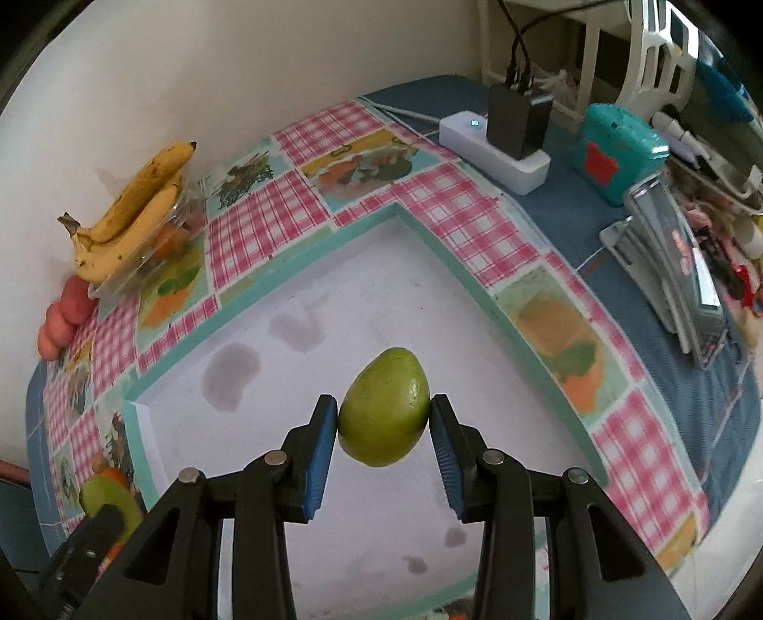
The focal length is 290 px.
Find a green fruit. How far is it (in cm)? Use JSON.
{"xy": [385, 408], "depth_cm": 10.3}
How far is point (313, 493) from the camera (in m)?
0.07
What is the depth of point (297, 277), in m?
0.21
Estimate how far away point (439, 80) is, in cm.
34.5
